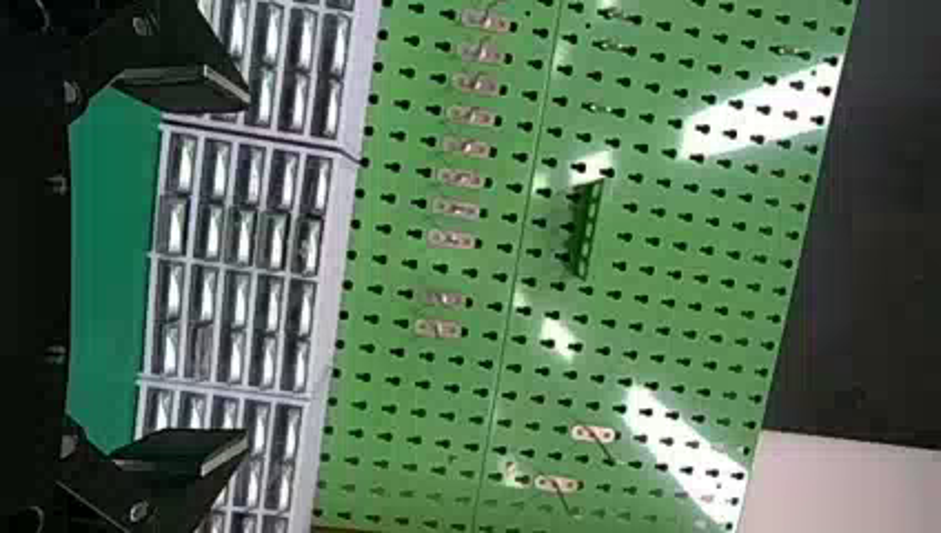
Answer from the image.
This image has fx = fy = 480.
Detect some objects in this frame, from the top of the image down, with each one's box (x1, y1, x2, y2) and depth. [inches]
1. green perforated board: [315, 0, 854, 533]; 31.0 in
2. white plastic grid tray: [166, 0, 380, 158]; 23.7 in
3. white plastic grid tray: [138, 124, 357, 533]; 24.7 in
4. green terminal block: [561, 180, 604, 280]; 30.9 in

